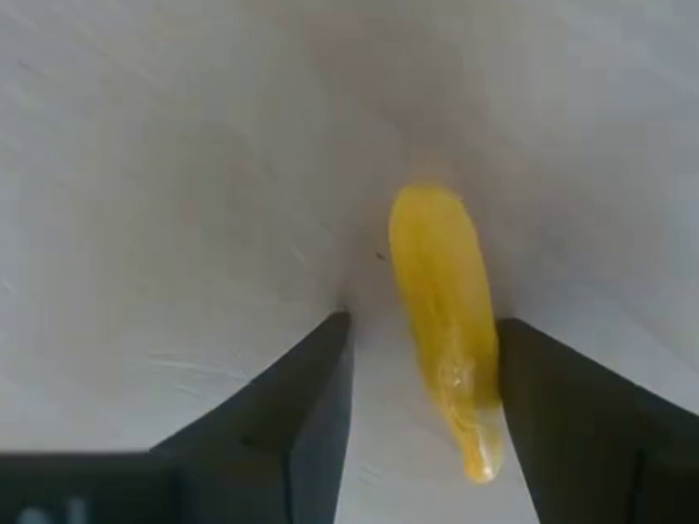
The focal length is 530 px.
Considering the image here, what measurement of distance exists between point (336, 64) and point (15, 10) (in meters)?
0.049

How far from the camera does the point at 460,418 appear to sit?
0.324 feet

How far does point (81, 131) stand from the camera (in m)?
0.089

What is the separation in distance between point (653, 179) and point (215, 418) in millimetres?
78

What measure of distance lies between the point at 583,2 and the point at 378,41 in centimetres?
3.1

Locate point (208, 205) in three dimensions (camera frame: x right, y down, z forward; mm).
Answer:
(-24, -10, 93)

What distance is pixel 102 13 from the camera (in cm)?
8.2

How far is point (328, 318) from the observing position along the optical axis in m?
0.100

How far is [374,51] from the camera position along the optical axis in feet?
0.267

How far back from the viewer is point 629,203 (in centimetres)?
8.8

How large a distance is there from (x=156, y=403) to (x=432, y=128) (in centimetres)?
7.7

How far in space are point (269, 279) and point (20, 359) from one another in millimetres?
54

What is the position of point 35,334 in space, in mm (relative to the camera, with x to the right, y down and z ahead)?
(-60, 14, 106)

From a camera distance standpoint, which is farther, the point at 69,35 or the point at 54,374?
the point at 54,374

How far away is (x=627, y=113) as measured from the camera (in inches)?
3.24

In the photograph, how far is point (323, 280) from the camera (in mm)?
98

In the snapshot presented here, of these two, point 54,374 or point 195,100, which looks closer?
point 195,100

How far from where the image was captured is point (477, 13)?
78mm

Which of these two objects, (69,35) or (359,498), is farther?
(359,498)

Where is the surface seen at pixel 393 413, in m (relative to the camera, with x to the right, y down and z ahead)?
(0.009, 0.031, 0.107)
